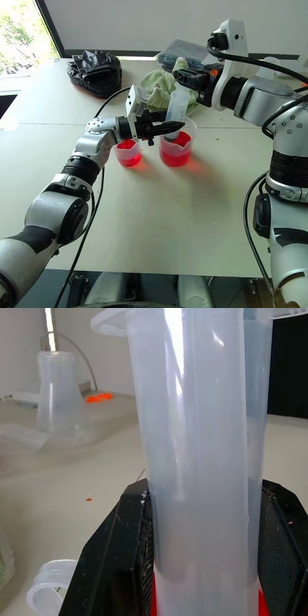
**Question:** which one closer to camera, point x=167, y=615 or point x=188, y=325?
**Answer:** Point x=188, y=325.

**Question:** quick q: point x=206, y=504 under 3.2 centimeters from the cam?
**Answer:** No.

**Question:** Please compute the straight-line distance between point x=214, y=584 and point x=167, y=615.
**Answer:** 2 centimeters.

**Question:** For the log: distance between point x=188, y=325 and point x=169, y=591?
**Answer:** 8 centimeters.

**Question:** What is the distance between the camera and point x=214, y=584?
**Answer:** 8 centimeters.

**Question:** What's the distance from my viewpoint to point x=209, y=504?
**Answer:** 7 centimeters.

